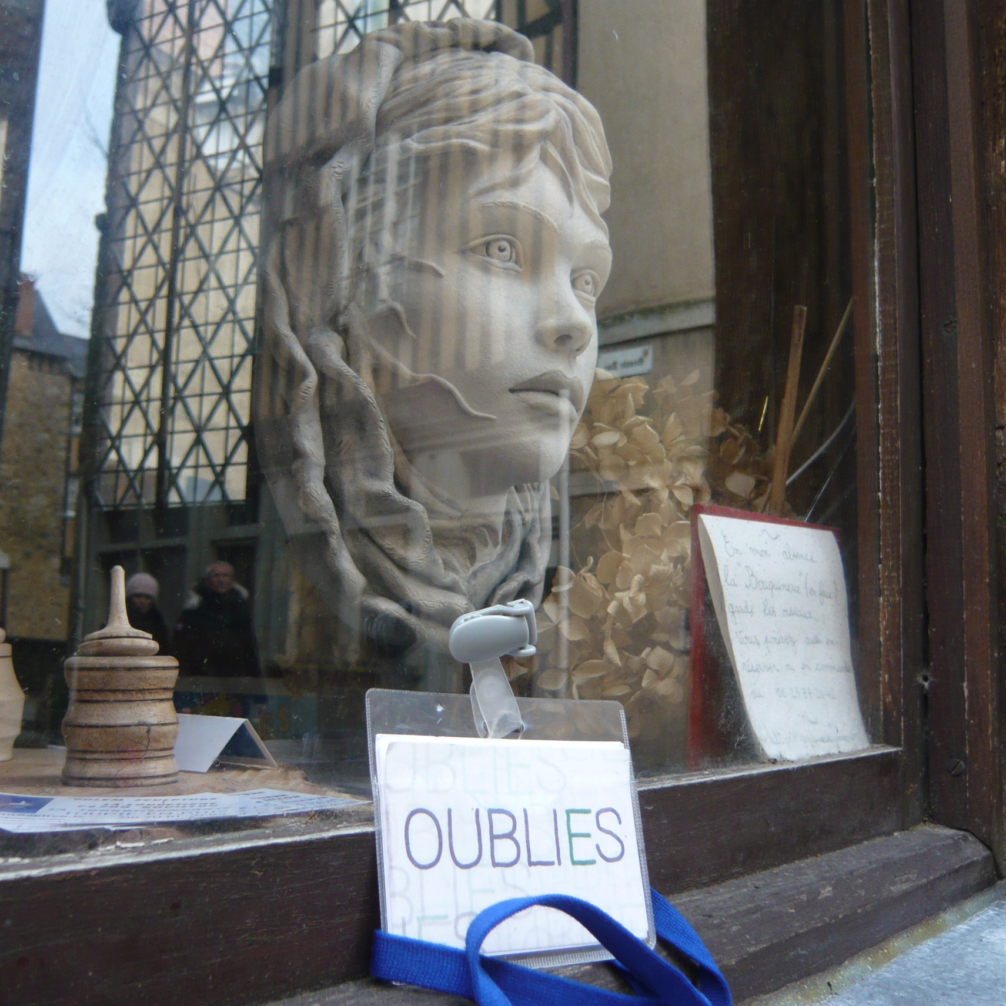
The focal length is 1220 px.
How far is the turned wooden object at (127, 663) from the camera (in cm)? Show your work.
Opposite edges: (120, 566), (120, 787)
Real size ≈ 7.3 cm
Size in the image = 787 − 566 = 221 px
Depth = focal length × real size / size in the image = 1220 × 7.3 / 221 = 40.3 cm
